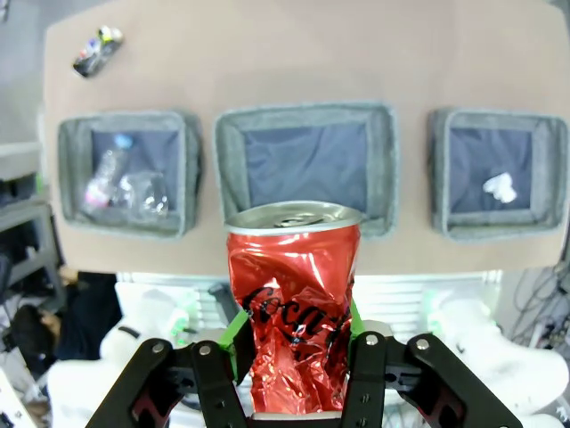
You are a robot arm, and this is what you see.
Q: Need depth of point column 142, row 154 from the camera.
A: 58.6cm
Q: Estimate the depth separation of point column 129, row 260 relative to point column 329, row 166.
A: 9.4cm
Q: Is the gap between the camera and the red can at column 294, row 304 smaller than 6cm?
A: No
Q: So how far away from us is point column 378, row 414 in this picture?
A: 7.4cm
